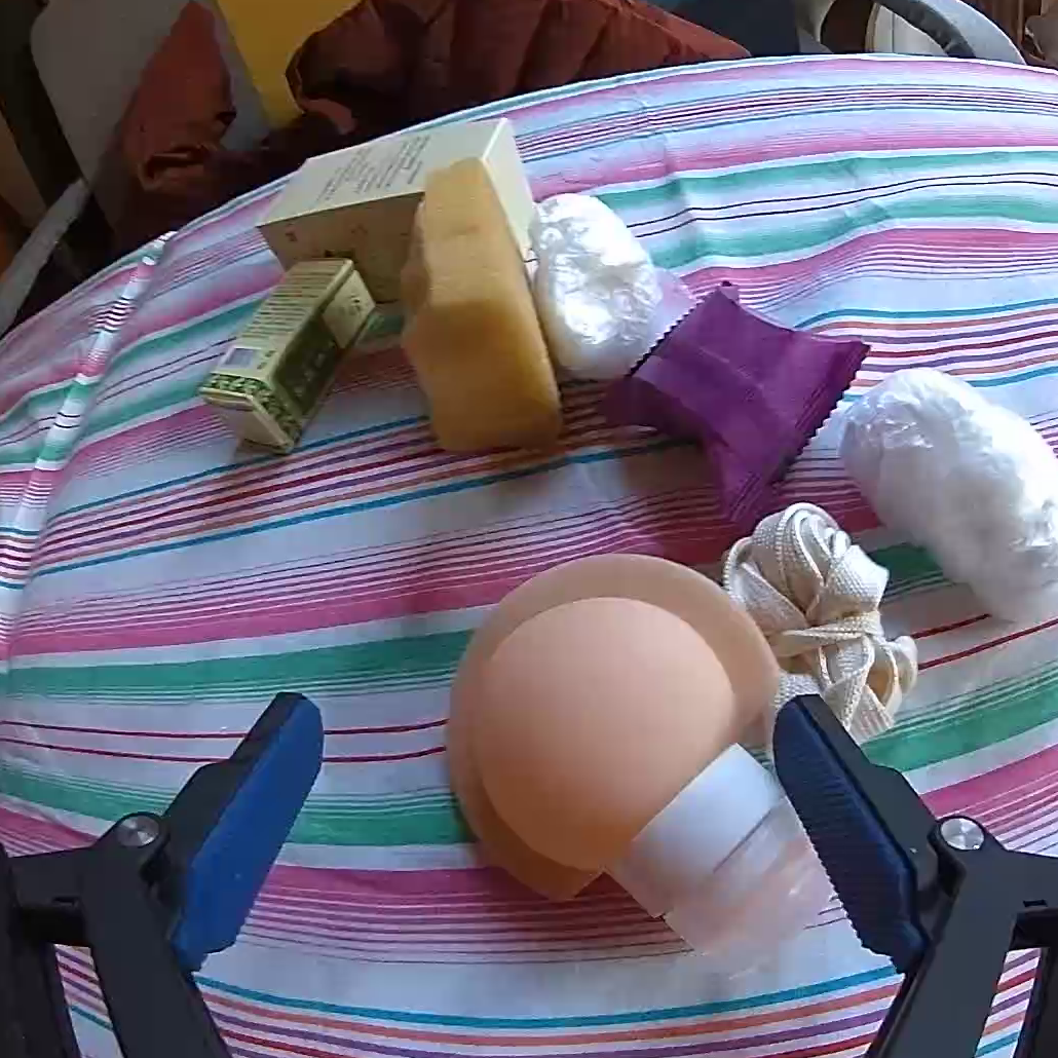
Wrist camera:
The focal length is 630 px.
[request] Tell me how wide the yellow sponge is. Use millimeters.
[reply] 33 mm or so.
[request] Is the maroon garment at (437, 44) nearer the camera than the yellow sponge, or is it the reverse?
[reply] The yellow sponge is in front.
